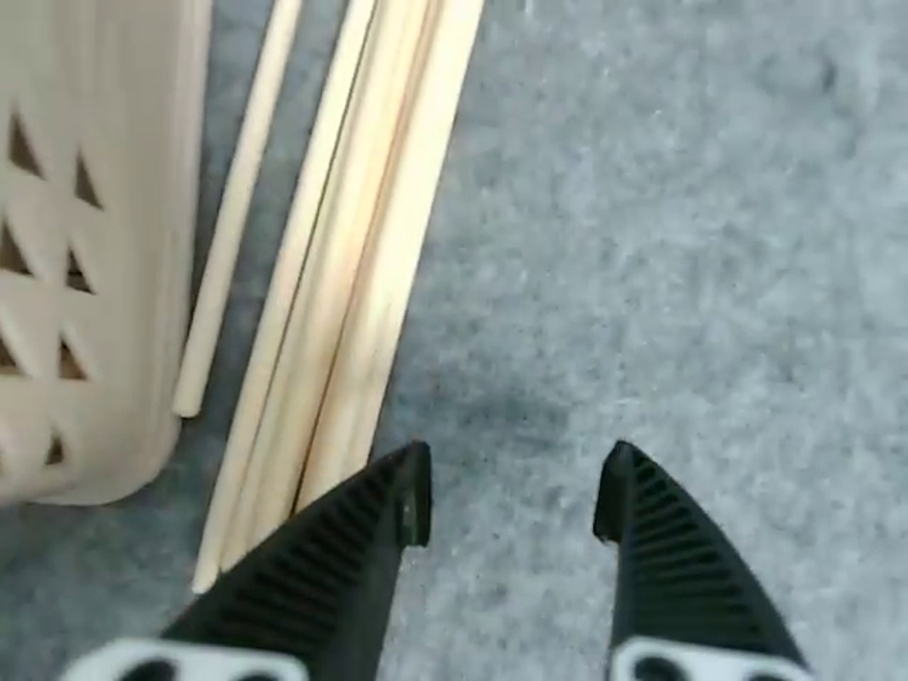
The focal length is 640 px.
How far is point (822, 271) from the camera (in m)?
0.142
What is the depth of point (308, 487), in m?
0.138
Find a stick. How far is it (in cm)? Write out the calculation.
Position in the image: (351, 407)
Edge pixels: (374, 250), (417, 262)
Span in the image = √((417 - 374)² + (262 - 250)²) = 45 px
True span ≈ 1.0 cm
Distance = focal length × true span / span in the image = 640 × 1.0 / 45 = 14.2 cm
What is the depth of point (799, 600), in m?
0.136
